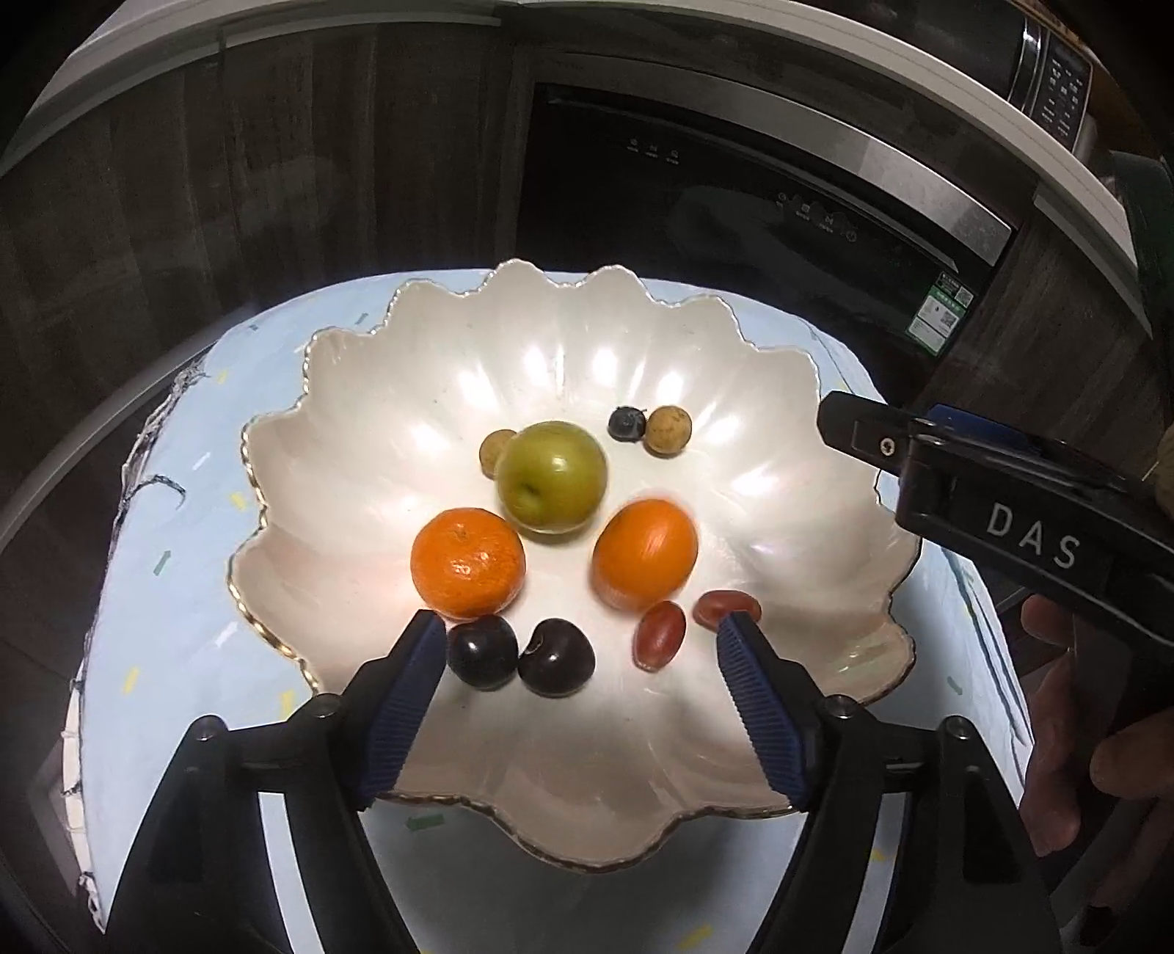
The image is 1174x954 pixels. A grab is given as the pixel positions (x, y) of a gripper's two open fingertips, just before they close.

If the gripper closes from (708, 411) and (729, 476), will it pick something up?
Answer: No

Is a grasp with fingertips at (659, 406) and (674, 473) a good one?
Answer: Yes

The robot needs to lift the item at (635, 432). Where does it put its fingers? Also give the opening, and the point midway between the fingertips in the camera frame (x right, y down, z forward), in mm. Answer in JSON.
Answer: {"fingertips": [[597, 392], [706, 472]], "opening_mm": 77, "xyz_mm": [39, -39, 243]}

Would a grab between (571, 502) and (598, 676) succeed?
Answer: No

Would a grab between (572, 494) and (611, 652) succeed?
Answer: No

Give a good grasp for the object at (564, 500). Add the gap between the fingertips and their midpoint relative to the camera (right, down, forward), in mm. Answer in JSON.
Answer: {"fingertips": [[462, 487], [631, 496]], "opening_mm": 76, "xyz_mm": [-14, -5, 200]}

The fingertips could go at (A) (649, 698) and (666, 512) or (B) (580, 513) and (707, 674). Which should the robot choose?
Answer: A

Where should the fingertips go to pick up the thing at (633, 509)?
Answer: [[571, 586], [696, 597]]

